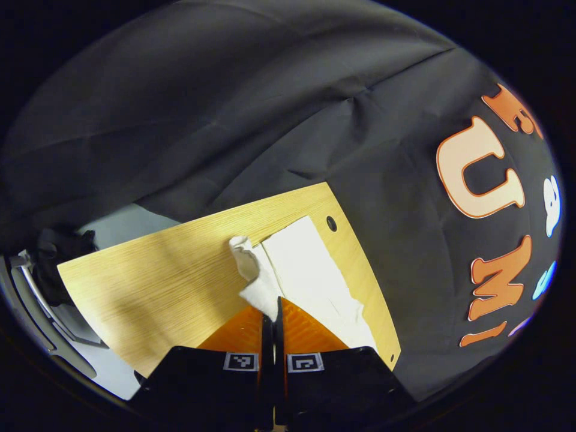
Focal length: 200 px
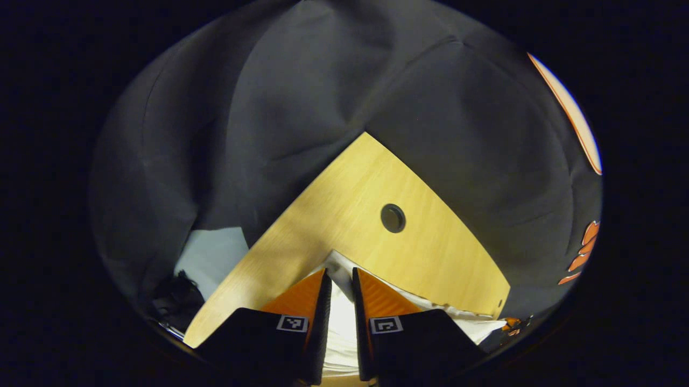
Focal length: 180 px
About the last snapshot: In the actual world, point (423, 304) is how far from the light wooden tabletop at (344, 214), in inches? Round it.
9

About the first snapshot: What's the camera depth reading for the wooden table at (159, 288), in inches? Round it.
7

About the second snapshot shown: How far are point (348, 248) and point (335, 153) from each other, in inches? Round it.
8

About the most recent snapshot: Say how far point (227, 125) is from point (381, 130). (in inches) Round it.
12

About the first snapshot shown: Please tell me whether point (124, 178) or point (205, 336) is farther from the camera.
point (124, 178)

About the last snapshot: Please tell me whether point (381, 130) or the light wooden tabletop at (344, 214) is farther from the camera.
point (381, 130)

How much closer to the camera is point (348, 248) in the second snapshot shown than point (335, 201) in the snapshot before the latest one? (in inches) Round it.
19

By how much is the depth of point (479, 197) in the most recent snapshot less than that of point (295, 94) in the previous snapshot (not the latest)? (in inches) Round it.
5

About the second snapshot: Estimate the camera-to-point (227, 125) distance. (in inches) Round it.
8

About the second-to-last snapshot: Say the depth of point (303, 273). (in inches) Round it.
15

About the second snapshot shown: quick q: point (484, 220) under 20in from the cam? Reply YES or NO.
YES

